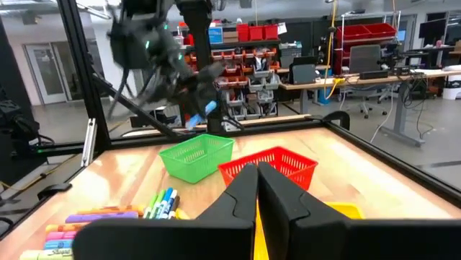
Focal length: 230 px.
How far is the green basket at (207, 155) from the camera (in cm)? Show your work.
Actual size ≈ 16.4 cm
Edges: (168, 171), (234, 142)
Size in pixels = sqrt((234 - 168)^2 + (171 - 142)^2) = 72 px
Depth = focal length * actual size / size in pixels = 230 * 16.4 / 72 = 52.4 cm
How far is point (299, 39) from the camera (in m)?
3.698
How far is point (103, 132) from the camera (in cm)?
71.3
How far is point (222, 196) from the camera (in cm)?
7.1
